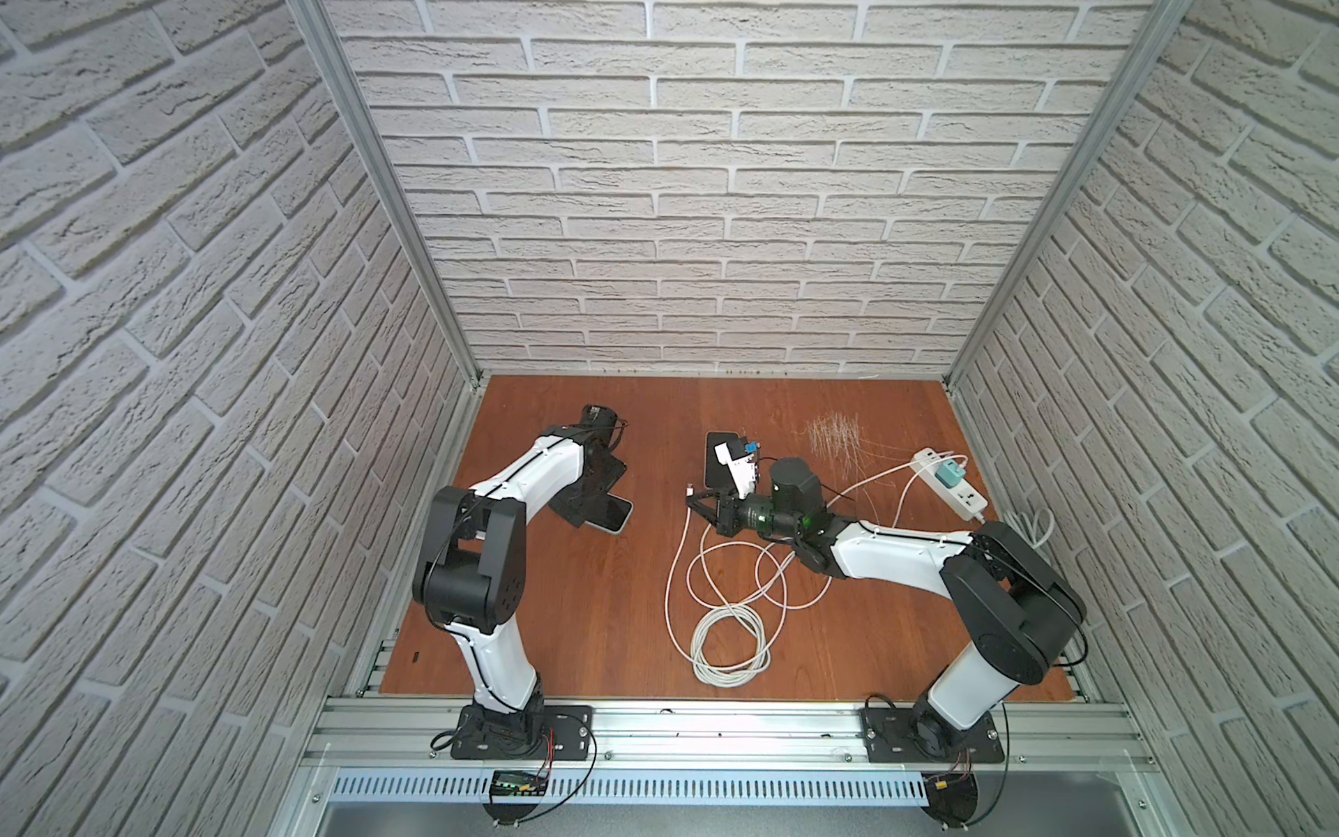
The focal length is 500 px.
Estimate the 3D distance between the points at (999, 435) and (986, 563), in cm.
69.9
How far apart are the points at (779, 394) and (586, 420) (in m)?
0.562
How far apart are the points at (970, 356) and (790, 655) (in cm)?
80.9
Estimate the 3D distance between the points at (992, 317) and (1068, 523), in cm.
45.4
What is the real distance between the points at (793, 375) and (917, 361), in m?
0.303
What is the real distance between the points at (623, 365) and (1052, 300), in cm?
90.0
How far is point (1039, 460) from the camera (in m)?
0.972
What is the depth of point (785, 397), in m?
1.195
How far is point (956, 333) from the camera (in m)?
1.170
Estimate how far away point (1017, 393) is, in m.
1.044
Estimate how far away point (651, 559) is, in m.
0.937
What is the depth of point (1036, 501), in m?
0.982
